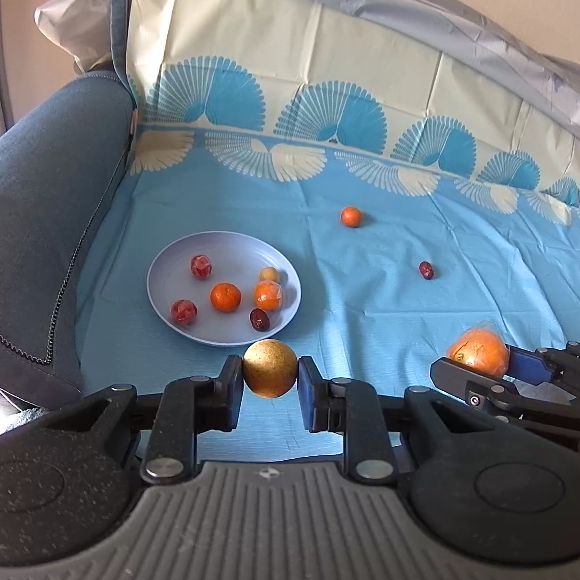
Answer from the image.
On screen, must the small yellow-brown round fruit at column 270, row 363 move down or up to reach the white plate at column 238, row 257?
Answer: Up
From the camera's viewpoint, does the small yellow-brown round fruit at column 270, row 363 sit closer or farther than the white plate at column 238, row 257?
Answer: Closer
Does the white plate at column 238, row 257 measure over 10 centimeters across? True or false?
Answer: True
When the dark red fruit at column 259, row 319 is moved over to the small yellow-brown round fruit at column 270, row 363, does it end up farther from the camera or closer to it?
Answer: Closer
